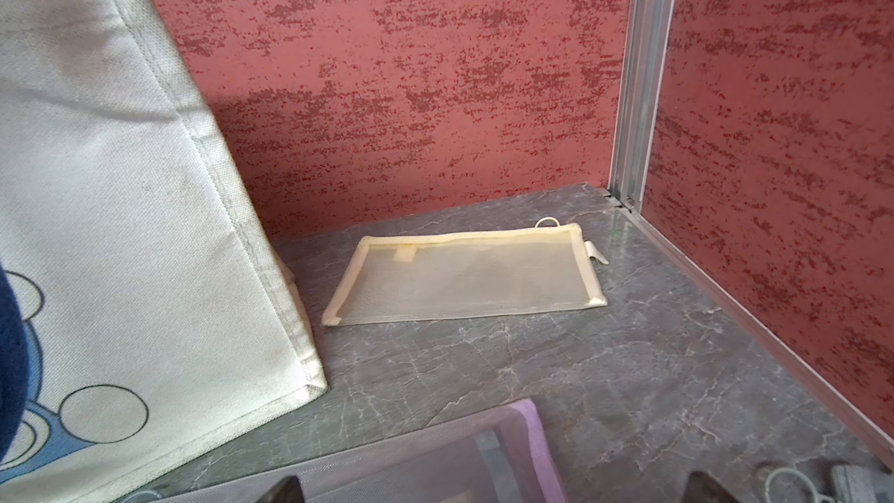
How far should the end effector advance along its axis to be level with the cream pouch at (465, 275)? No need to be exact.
Estimated 25 cm.
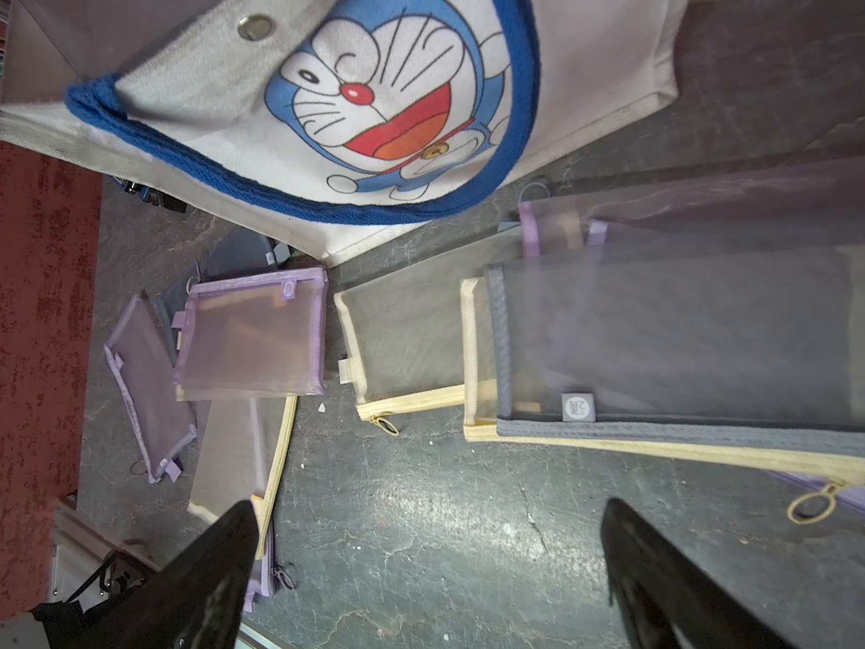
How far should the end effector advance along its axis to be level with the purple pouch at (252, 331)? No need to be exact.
Estimated 29 cm.
